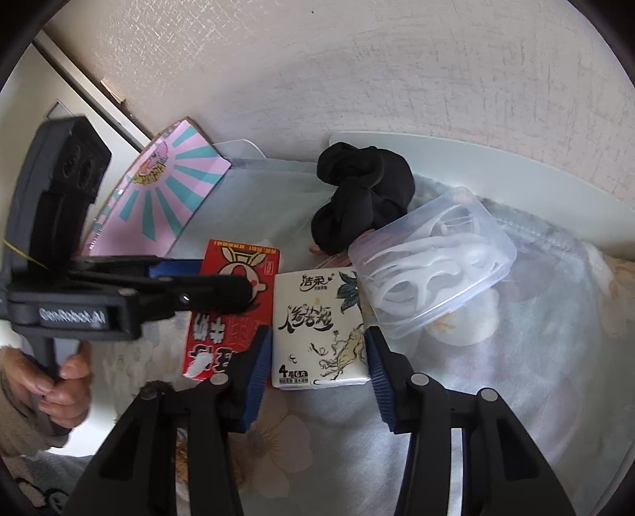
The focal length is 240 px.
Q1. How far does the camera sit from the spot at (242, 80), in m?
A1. 0.151 m

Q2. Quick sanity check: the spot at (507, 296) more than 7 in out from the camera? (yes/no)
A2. no

